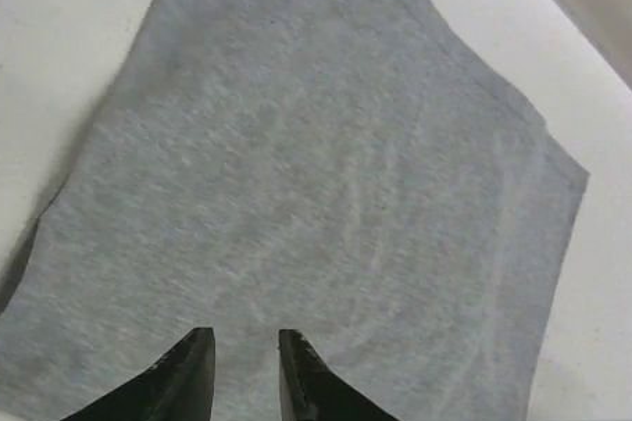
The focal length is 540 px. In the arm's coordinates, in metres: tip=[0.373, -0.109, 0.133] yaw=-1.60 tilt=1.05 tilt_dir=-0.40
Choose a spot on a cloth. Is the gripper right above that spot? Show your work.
Cloth: at (303, 161)
Going straight down, the gripper lands at: (106, 330)
Offset right in the image ~ 0.113 m
Offset up in the image ~ 0.096 m
Image right, in the arm's axes = (cos(yaw), sin(yaw)) = (cos(-1.60), sin(-1.60)) = (-0.029, -1.000)
Image up, in the arm's axes = (-sin(yaw), cos(yaw)) = (1.000, -0.029)
Move = offset right * image right + offset up * image up = 0.113 * (-0.029, -1.000) + 0.096 * (1.000, -0.029) = (0.093, -0.116) m
New position = tip + move = (0.373, -0.109) + (0.093, -0.116) = (0.466, -0.225) m
Length of the move = sqrt(0.093**2 + (-0.116)**2) = 0.149 m
Lined up (within 0.02 m)? 0.149 >= 0.02, so no
